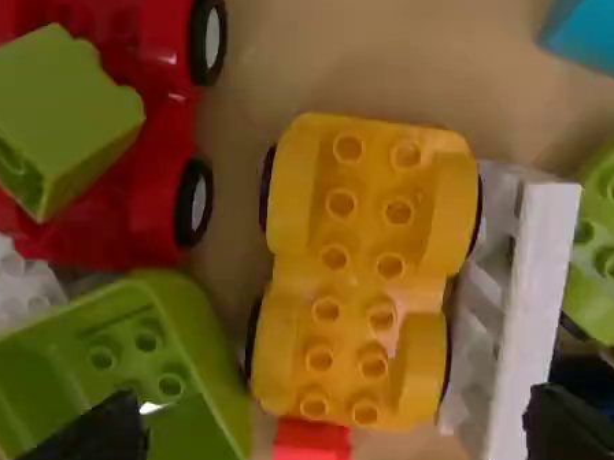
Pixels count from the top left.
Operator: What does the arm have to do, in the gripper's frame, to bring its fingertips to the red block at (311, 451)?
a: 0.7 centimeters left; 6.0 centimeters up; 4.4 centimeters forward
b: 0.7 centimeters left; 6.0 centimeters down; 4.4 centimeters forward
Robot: b
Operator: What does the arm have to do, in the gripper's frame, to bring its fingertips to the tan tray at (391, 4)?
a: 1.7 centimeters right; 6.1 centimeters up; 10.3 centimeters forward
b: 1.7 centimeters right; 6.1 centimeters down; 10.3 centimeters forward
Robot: a
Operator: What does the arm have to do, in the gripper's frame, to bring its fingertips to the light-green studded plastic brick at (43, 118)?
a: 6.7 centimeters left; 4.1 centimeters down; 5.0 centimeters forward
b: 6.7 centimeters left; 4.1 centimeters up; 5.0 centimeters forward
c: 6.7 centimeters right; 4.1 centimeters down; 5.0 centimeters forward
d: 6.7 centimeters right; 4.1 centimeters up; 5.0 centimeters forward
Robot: b
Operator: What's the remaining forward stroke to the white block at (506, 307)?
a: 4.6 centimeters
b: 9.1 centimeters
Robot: a
